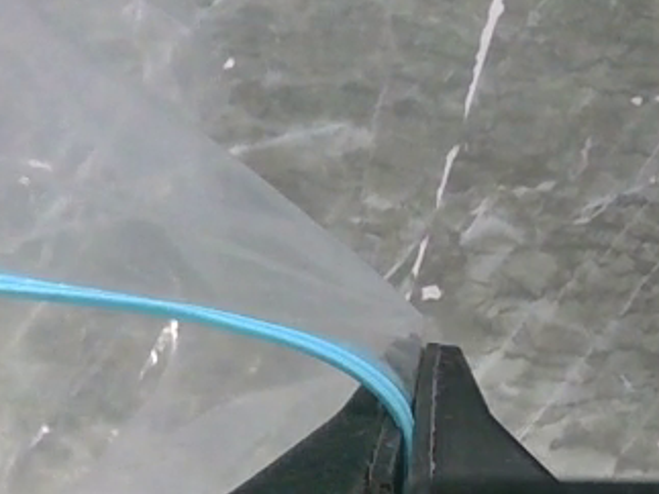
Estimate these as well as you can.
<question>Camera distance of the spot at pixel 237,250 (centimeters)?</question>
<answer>About 36 cm from the camera.</answer>
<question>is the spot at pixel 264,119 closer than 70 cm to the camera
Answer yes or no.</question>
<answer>yes</answer>
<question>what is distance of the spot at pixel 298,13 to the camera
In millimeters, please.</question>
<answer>Somewhere near 383 mm.</answer>
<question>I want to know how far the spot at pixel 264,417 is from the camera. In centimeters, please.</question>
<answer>Around 35 cm.</answer>
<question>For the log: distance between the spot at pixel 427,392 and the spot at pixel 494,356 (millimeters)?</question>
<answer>I'd say 242 mm.</answer>
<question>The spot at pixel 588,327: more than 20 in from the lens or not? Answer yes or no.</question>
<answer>no</answer>
